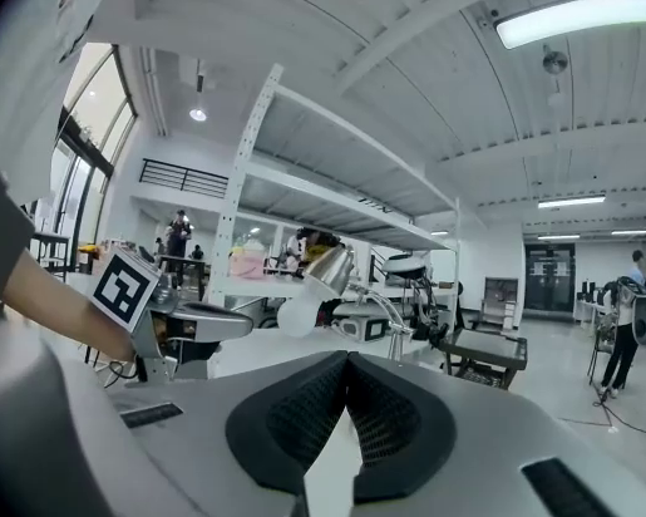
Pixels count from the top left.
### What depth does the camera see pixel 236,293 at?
About 59.6 centimetres.

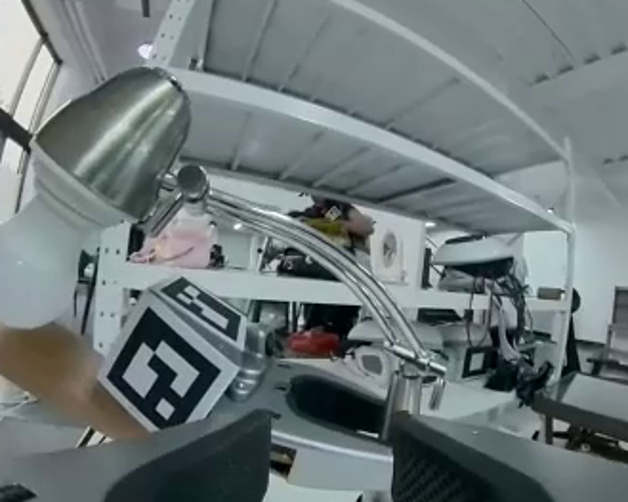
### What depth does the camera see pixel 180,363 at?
About 13.4 centimetres.

